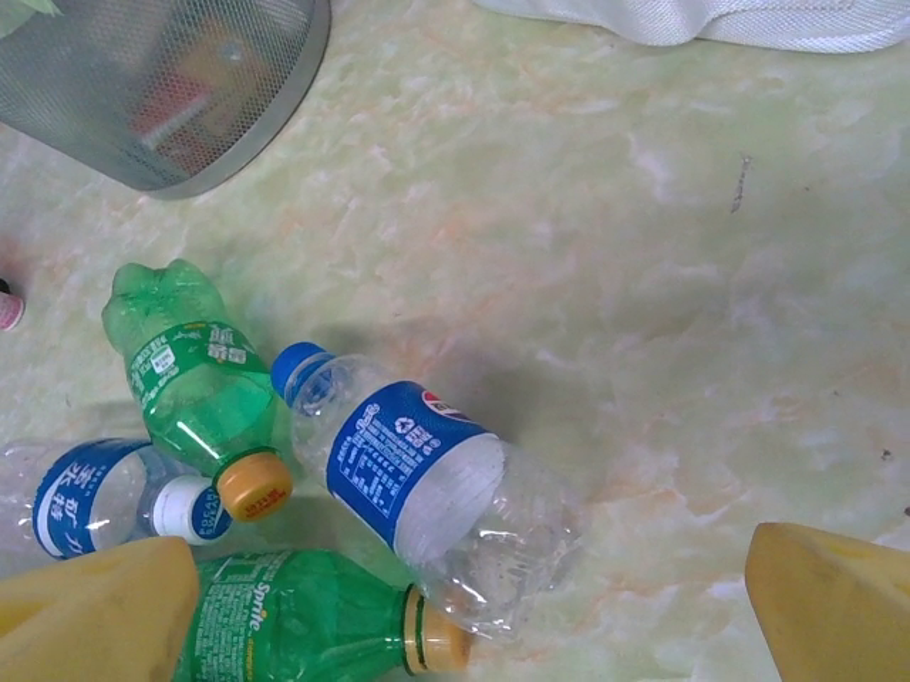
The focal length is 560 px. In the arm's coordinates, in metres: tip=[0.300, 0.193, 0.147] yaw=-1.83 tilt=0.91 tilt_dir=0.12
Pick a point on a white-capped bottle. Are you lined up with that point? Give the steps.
White-capped bottle: at (101, 496)
Going straight down, the gripper lands at: (626, 561)
Error right in the picture: about -0.215 m
Error up in the picture: about 0.031 m
Picture right, in the arm's axes = (cos(yaw), sin(yaw)) = (cos(-1.83), sin(-1.83)) = (-0.256, -0.967)
Picture up, in the arm's axes = (-sin(yaw), cos(yaw)) = (0.967, -0.256)
Move = error right * picture right + error up * picture up = -0.215 * (-0.256, -0.967) + 0.031 * (0.967, -0.256) = (0.085, 0.200) m
Goal = tip + move = (0.300, 0.193) + (0.085, 0.200) = (0.385, 0.393) m
Length of the move = sqrt(0.085^2 + 0.200^2) = 0.217 m
Lined up (within 0.02 m)? 0.217 >= 0.02, so no
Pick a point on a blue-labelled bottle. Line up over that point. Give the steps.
Blue-labelled bottle: at (427, 475)
Going straight down, the gripper lands at: (626, 561)
Error right in the picture: about -0.051 m
Error up in the picture: about 0.028 m
Picture right, in the arm's axes = (cos(yaw), sin(yaw)) = (cos(-1.83), sin(-1.83)) = (-0.256, -0.967)
Picture up, in the arm's axes = (-sin(yaw), cos(yaw)) = (0.967, -0.256)
Move = error right * picture right + error up * picture up = -0.051 * (-0.256, -0.967) + 0.028 * (0.967, -0.256) = (0.040, 0.042) m
Goal = tip + move = (0.300, 0.193) + (0.040, 0.042) = (0.340, 0.235) m
Length of the move = sqrt(0.040^2 + 0.042^2) = 0.058 m
Lined up already (within 0.02 m)? 0.058 >= 0.02, so no
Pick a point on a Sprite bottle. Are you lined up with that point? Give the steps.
Sprite bottle: at (299, 618)
Going straight down, the gripper lands at: (626, 561)
Error right in the picture: about -0.109 m
Error up in the picture: about -0.018 m
Picture right, in the arm's axes = (cos(yaw), sin(yaw)) = (cos(-1.83), sin(-1.83)) = (-0.256, -0.967)
Picture up, in the arm's axes = (-sin(yaw), cos(yaw)) = (0.967, -0.256)
Move = error right * picture right + error up * picture up = -0.109 * (-0.256, -0.967) + (-0.018) * (0.967, -0.256) = (0.010, 0.110) m
Goal = tip + move = (0.300, 0.193) + (0.010, 0.110) = (0.310, 0.303) m
Length of the move = sqrt(0.010^2 + 0.110^2) = 0.110 m
Lined up (within 0.02 m)? 0.110 >= 0.02, so no
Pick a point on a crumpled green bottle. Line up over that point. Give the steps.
Crumpled green bottle: at (191, 378)
Going straight down, the gripper lands at: (626, 561)
Error right in the picture: about -0.171 m
Error up in the picture: about 0.081 m
Picture right, in the arm's axes = (cos(yaw), sin(yaw)) = (cos(-1.83), sin(-1.83)) = (-0.256, -0.967)
Picture up, in the arm's axes = (-sin(yaw), cos(yaw)) = (0.967, -0.256)
Move = error right * picture right + error up * picture up = -0.171 * (-0.256, -0.967) + 0.081 * (0.967, -0.256) = (0.122, 0.145) m
Goal = tip + move = (0.300, 0.193) + (0.122, 0.145) = (0.422, 0.338) m
Length of the move = sqrt(0.122^2 + 0.145^2) = 0.189 m
Lined up already (within 0.02 m)? 0.189 >= 0.02, so no
